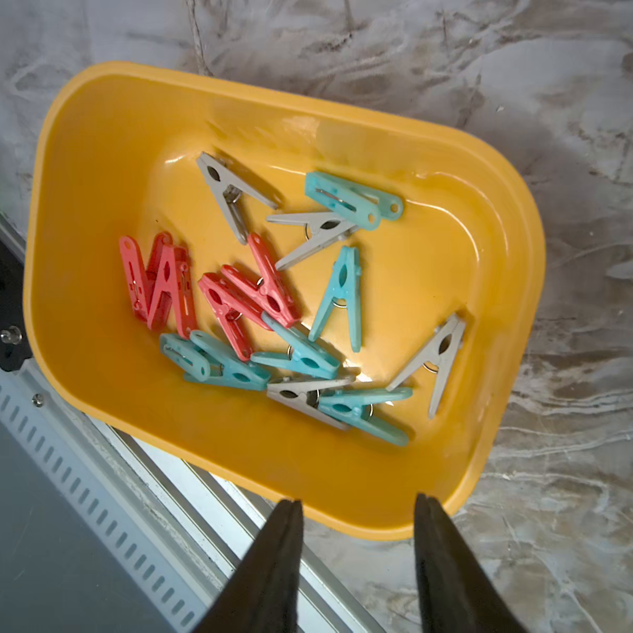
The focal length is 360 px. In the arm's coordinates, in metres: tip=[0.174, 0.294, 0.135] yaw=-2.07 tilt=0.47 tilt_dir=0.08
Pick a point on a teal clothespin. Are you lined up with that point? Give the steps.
Teal clothespin: at (343, 284)
Going straight down, the gripper lands at: (414, 394)
Error right in the picture ≈ -0.041 m
Error up in the picture ≈ 0.059 m
Picture right, in the arm's axes = (cos(yaw), sin(yaw)) = (cos(-2.07), sin(-2.07)) = (-0.479, -0.878)
Picture up, in the arm's axes = (-sin(yaw), cos(yaw)) = (0.878, -0.479)
Move = error right * picture right + error up * picture up = -0.041 * (-0.479, -0.878) + 0.059 * (0.878, -0.479) = (0.071, 0.008) m
Target = tip + move = (0.174, 0.294) + (0.071, 0.008) = (0.245, 0.302) m
Distance to move = sqrt(0.071^2 + 0.008^2) = 0.071 m
Lined up (within 0.02 m)? 0.071 >= 0.02, so no
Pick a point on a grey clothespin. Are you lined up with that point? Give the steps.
Grey clothespin: at (224, 181)
Going straight down, the gripper lands at: (414, 394)
Error right in the picture ≈ -0.114 m
Error up in the picture ≈ 0.115 m
Picture right, in the arm's axes = (cos(yaw), sin(yaw)) = (cos(-2.07), sin(-2.07)) = (-0.479, -0.878)
Picture up, in the arm's axes = (-sin(yaw), cos(yaw)) = (0.878, -0.479)
Move = error right * picture right + error up * picture up = -0.114 * (-0.479, -0.878) + 0.115 * (0.878, -0.479) = (0.156, 0.045) m
Target = tip + move = (0.174, 0.294) + (0.156, 0.045) = (0.330, 0.339) m
Distance to move = sqrt(0.156^2 + 0.045^2) = 0.162 m
Lined up (within 0.02 m)? 0.162 >= 0.02, so no
